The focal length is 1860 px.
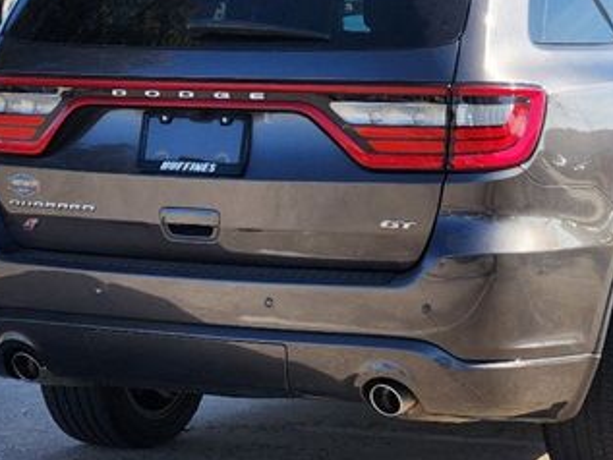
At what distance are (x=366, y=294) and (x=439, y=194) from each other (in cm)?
34

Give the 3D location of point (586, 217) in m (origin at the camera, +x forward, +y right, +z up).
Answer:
(5.37, 0.81, 0.04)

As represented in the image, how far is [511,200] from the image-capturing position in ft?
16.8

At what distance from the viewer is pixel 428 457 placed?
6547 millimetres

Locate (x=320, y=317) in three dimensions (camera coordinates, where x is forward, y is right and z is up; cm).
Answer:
(519, 4, -24)

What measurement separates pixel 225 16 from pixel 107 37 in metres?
0.40

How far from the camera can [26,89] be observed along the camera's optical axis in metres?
5.69

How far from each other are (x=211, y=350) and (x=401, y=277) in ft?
1.98

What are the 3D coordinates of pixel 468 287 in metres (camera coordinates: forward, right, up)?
(5.08, 0.44, -0.16)

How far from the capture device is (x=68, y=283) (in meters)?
5.54

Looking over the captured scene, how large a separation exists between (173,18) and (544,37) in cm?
110

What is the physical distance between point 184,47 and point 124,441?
1769mm

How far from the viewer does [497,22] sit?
206 inches

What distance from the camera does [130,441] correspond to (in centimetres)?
664

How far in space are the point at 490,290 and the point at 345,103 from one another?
2.14 feet

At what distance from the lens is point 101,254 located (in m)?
5.56

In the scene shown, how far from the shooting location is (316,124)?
17.1 feet

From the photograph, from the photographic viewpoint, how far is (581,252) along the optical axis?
5.34 m
